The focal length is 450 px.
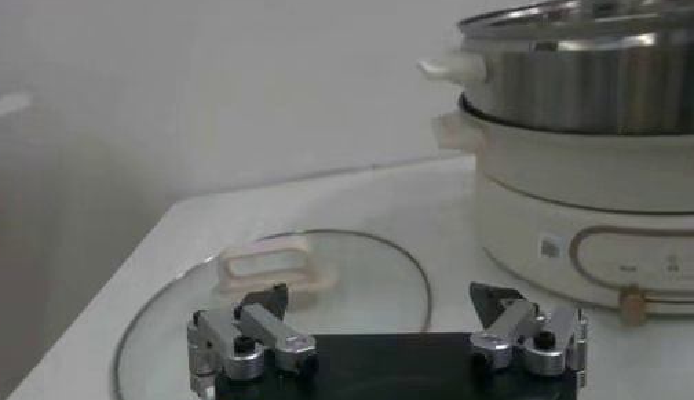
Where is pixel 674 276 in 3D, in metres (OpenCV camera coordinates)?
(0.226, 0.053, 0.307)

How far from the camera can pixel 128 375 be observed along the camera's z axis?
1.223 ft

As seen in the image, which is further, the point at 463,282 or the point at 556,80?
the point at 463,282

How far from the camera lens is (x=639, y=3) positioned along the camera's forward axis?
0.448 m

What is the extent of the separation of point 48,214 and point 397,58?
62.2cm

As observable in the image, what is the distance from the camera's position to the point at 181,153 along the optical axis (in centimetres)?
71.5

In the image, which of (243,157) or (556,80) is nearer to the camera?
(556,80)

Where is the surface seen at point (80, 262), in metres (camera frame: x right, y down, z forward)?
(-0.462, 0.108, 0.792)

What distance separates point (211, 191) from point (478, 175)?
1.535 ft

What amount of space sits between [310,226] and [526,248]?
0.279 metres

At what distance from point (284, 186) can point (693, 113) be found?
54.2 centimetres

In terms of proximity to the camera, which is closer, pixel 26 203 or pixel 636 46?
pixel 636 46

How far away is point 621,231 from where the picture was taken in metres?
0.310

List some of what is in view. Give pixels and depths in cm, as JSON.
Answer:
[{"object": "cover", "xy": [355, 288], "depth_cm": 43.1}]

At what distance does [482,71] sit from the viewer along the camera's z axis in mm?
346

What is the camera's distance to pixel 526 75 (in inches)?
12.17

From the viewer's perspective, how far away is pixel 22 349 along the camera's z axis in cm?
86.9

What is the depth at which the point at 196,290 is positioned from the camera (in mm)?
474
